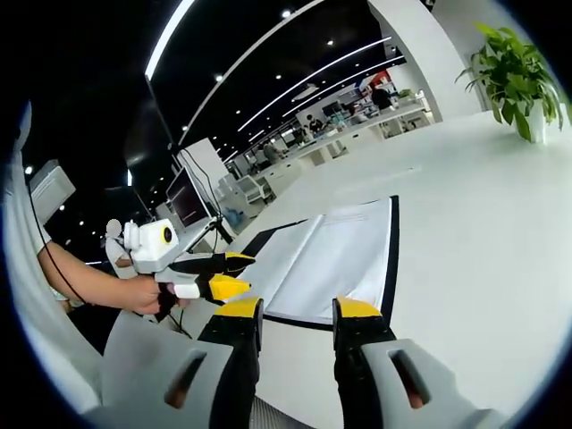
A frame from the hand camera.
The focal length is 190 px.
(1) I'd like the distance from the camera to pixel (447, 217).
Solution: Looks like 23.7 centimetres.
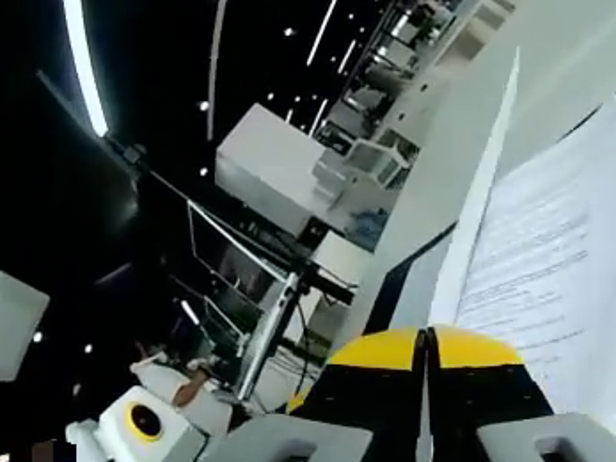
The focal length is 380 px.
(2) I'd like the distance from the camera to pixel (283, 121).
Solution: Looks like 504.0 centimetres.
